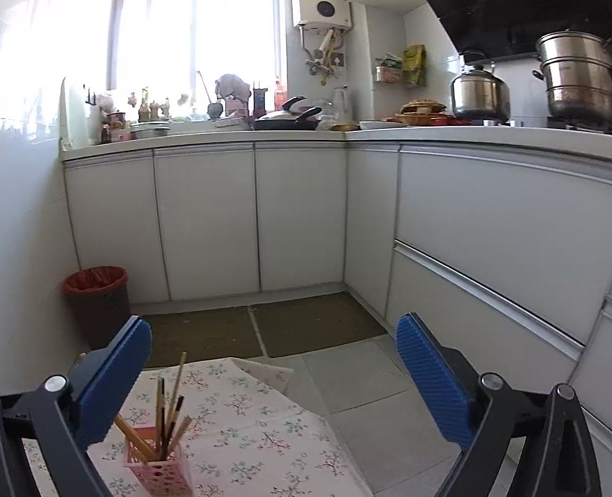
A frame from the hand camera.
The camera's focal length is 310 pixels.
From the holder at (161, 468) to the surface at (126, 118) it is 173.1 centimetres.
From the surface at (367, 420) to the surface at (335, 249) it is 80.7 centimetres.
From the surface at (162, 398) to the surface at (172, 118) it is 162.2 centimetres.
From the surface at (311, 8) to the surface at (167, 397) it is 190.2 centimetres.
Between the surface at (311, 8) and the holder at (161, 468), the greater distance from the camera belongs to the surface at (311, 8).
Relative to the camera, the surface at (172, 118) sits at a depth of 151.2 centimetres.
